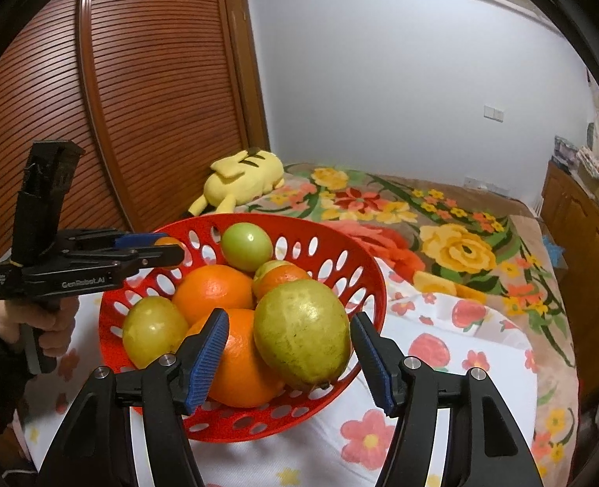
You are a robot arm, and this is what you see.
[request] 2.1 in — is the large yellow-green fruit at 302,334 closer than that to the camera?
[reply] no
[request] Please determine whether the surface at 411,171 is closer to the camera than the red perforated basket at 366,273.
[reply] no
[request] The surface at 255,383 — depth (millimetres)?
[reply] It's 136 mm away.
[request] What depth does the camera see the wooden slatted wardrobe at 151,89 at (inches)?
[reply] The depth is 24.5 in.
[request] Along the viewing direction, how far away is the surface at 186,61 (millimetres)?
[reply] The camera is 695 mm from the surface at 186,61.
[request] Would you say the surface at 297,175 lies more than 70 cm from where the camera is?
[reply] yes
